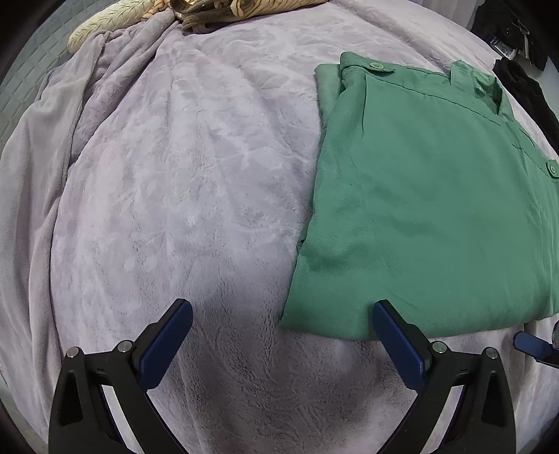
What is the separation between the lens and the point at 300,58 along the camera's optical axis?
0.678ft

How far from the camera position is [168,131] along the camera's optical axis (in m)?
0.183

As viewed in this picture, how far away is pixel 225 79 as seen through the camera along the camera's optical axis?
0.682ft

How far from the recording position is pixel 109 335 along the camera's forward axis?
0.119 metres

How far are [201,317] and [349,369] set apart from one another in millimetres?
94

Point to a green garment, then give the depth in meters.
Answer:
[426, 195], 0.134 meters

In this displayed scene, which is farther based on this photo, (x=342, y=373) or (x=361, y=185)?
(x=361, y=185)

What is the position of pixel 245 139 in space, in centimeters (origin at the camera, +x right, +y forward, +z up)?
(-3.0, 17.1, 8.4)

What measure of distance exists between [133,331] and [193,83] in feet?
0.912

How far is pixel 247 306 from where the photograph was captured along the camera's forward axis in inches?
4.86

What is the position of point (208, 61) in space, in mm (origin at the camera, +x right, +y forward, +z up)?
(-107, 229, 262)

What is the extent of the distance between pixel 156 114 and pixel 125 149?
0.056 metres

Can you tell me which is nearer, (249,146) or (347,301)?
(347,301)

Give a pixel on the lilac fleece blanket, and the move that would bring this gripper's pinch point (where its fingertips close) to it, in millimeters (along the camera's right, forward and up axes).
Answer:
(196,195), offset (-59, 13, 64)

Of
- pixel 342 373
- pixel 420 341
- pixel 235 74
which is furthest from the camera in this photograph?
pixel 235 74

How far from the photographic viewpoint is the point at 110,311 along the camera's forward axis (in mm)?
126

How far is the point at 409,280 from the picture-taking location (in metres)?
0.118

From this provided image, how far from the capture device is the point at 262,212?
0.474 ft

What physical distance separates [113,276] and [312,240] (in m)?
0.158
